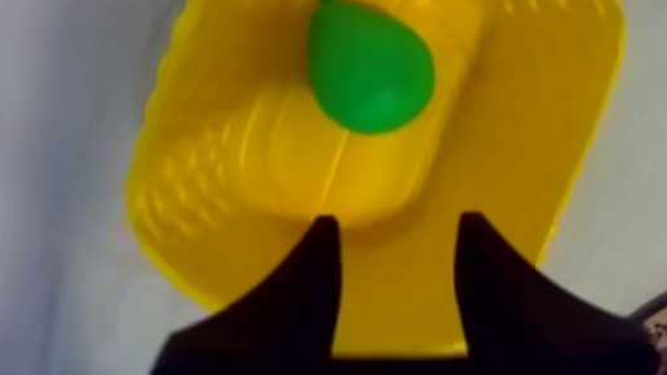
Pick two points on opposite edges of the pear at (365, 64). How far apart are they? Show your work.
Real span ≈ 6.3 cm
Endpoints: (340, 124), (387, 14)
Span in the image = √((387 - 340)² + (124 - 14)²) = 120 px
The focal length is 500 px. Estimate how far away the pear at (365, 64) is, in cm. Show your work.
Depth = focal length · real span / span in the image = 500 · 6.3 / 120 = 26.2 cm
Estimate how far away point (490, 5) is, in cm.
29.1
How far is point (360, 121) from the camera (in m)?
0.248
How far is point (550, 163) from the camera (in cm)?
23.3
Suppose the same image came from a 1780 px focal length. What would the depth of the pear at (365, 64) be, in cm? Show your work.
Depth = focal length · real span / span in the image = 1780 · 6.3 / 120 = 93.5 cm
